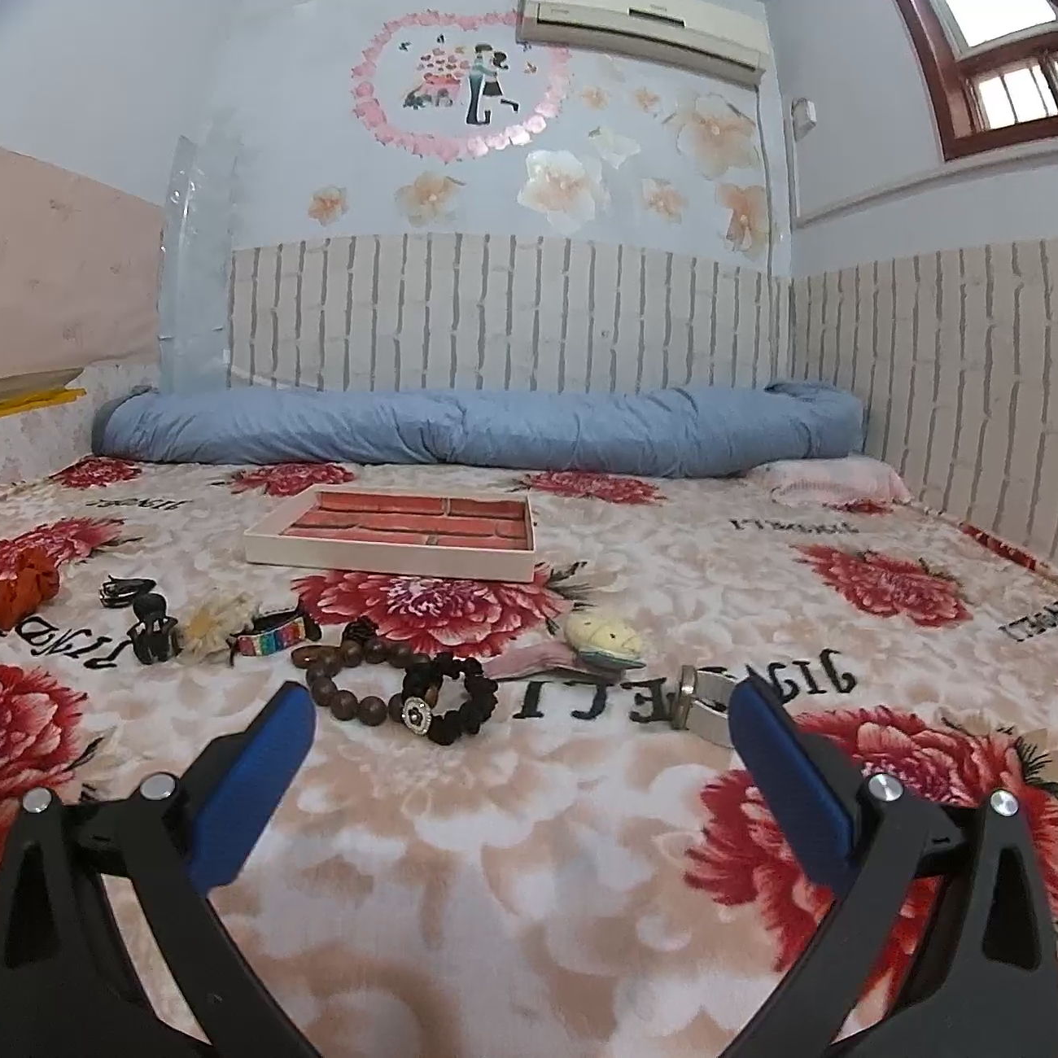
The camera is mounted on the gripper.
Operator: If someone looks at a mirrored copy of this photo, which side, left or right, should they search for the silver cuff?
Robot: left
Operator: If an object at the centre and the silver cuff were listed from right to left, would the silver cuff be listed after or before the centre object?
Robot: before
